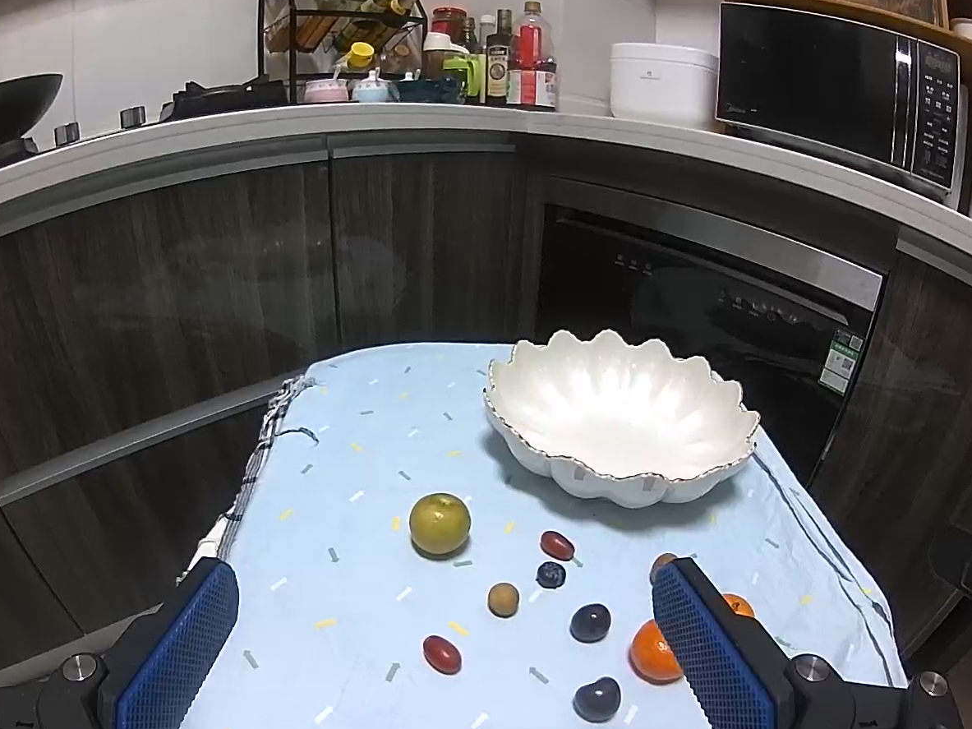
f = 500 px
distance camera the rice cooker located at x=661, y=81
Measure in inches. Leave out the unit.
29.5
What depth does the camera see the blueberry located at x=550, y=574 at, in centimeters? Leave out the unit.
35.7
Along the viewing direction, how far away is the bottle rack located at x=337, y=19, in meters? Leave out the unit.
0.808
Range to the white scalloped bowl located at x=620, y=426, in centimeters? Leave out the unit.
53.4
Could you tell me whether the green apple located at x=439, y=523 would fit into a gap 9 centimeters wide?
Yes.
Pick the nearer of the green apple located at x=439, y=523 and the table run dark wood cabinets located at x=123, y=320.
green apple
